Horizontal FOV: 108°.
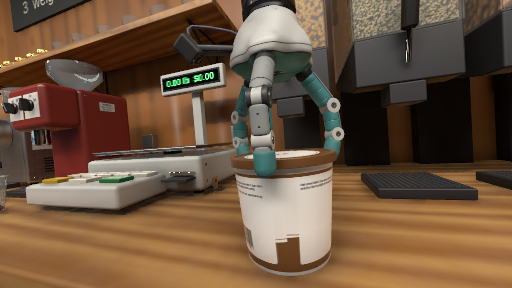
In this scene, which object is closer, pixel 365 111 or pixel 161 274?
pixel 161 274

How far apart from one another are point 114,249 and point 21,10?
207.1 cm

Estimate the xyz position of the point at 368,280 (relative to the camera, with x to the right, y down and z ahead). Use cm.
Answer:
(9.6, 11.7, 16.1)

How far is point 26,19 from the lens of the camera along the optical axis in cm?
128.4

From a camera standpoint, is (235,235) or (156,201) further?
(156,201)

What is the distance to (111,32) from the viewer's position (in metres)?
0.76

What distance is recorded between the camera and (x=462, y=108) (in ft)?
1.94

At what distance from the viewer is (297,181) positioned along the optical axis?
0.16 m

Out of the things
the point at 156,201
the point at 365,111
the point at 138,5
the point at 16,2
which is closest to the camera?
the point at 156,201

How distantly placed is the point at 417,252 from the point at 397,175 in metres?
0.29

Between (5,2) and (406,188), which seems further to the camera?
(5,2)

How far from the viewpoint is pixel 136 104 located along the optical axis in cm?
105.3

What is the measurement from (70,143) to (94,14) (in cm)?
89.9

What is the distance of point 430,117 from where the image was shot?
2.023 feet

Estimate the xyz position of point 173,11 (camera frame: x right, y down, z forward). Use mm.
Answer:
(-295, -473, 670)

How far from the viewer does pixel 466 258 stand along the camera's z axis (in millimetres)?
178

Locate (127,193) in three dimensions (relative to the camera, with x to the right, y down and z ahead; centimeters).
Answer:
(-25.8, 9.9, 37.6)

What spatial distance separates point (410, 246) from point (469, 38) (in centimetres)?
45.8

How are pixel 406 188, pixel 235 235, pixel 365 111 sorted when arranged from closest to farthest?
pixel 235 235 → pixel 406 188 → pixel 365 111

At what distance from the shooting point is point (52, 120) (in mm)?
623

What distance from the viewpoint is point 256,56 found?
0.569 ft

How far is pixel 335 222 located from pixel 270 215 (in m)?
0.15

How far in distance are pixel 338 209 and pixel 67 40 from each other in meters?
1.78
